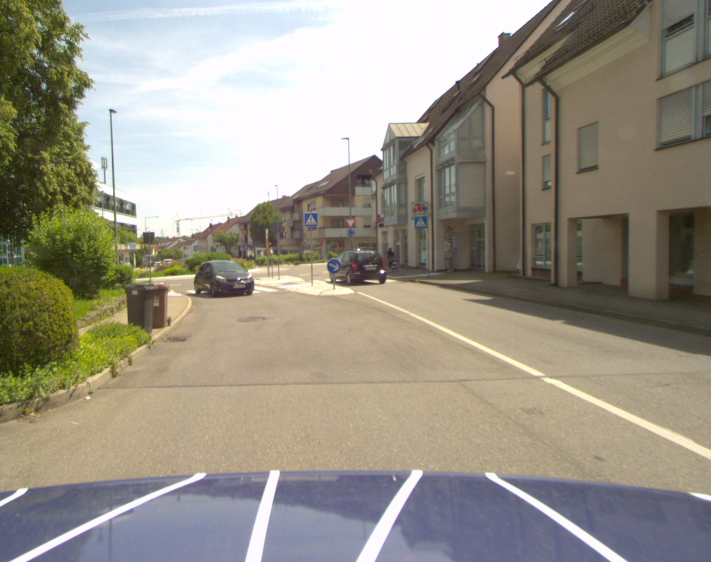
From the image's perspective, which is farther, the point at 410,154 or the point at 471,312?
the point at 410,154

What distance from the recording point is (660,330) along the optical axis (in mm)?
8387

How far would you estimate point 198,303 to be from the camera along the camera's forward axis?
48.2ft

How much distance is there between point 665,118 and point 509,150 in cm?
1206

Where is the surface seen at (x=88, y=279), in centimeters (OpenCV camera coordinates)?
(-747, -4, 1054)

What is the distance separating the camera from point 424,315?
10377 millimetres

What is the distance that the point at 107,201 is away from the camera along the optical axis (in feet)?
195

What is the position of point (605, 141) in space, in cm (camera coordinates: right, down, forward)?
(675, -395, 1322)

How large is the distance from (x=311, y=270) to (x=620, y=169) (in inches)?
882

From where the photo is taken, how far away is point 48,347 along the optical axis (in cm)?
409

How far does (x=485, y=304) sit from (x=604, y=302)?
252 cm

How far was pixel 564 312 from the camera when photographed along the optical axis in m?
10.3

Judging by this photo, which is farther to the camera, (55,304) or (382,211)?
(382,211)

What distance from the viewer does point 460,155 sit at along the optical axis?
75.3 feet

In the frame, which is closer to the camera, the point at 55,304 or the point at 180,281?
the point at 55,304

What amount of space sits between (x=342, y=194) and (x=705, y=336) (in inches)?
2077

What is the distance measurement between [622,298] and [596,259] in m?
4.57

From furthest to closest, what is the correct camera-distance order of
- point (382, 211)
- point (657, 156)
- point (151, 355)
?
point (382, 211)
point (657, 156)
point (151, 355)

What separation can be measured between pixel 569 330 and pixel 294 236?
5864cm

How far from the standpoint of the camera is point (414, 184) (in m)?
28.4

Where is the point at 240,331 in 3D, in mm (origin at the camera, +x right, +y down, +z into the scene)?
(-2577, 1090, 8886)

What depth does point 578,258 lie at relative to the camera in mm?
15150

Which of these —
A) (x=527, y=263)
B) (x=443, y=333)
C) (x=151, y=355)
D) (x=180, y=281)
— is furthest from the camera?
(x=180, y=281)
